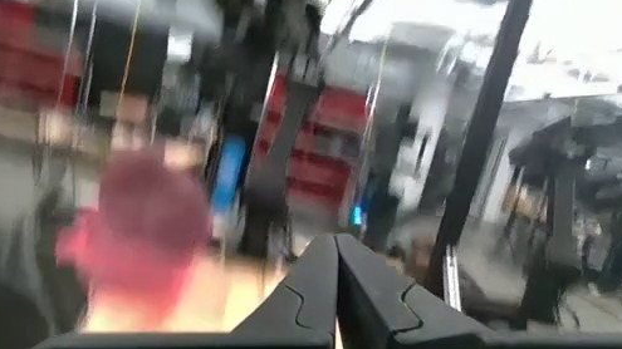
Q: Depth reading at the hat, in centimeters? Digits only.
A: 58.1
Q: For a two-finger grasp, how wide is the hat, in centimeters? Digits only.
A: 16.1
